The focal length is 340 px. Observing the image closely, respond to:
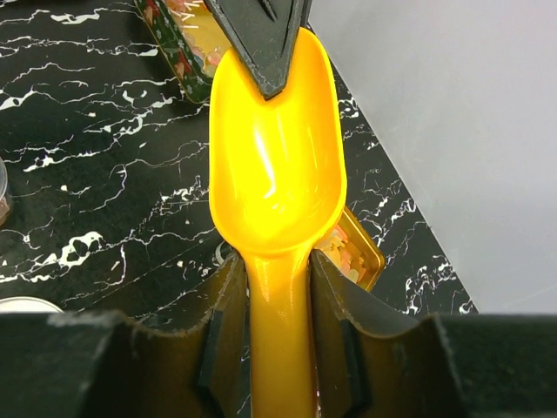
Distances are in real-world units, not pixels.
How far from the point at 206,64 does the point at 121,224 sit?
9.97 inches

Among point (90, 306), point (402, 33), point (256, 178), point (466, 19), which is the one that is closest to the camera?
point (256, 178)

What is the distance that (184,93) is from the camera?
0.442 m

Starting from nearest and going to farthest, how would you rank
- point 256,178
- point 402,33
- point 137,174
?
point 256,178 < point 137,174 < point 402,33

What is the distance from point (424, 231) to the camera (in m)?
0.636

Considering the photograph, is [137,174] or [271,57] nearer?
[271,57]

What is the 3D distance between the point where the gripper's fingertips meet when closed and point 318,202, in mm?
30

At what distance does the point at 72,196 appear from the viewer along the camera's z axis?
33.5 cm

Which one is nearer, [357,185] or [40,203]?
[40,203]

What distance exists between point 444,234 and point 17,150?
64.8cm

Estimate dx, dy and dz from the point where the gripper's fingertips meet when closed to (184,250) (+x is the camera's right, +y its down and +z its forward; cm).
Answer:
(-10.7, 2.2, 23.0)

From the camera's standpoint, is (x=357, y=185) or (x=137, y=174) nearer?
(x=137, y=174)

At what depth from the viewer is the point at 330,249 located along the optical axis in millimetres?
477

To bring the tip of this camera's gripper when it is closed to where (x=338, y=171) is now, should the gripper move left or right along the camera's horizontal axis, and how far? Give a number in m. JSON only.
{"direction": "right", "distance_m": 0.027}

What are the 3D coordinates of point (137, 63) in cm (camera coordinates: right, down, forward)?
(-17.9, -18.6, 41.9)

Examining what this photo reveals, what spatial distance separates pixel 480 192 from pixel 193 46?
498 millimetres

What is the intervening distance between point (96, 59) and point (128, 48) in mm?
45

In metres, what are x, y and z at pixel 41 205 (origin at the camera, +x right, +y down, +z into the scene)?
(-0.227, -0.006, 0.318)

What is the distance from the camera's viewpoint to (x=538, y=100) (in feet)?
1.493

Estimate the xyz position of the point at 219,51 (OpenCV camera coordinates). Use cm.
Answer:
(-9.0, -23.2, 48.9)

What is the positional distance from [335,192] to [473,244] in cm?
56.1

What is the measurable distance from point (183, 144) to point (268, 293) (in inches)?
13.17

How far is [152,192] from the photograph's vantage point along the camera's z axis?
14.96 inches

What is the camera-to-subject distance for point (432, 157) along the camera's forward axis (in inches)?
23.25

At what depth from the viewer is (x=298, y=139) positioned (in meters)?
0.169

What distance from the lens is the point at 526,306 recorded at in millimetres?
587

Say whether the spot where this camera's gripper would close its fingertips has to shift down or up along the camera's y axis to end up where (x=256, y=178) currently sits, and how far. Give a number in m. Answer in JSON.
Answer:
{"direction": "up", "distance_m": 0.036}
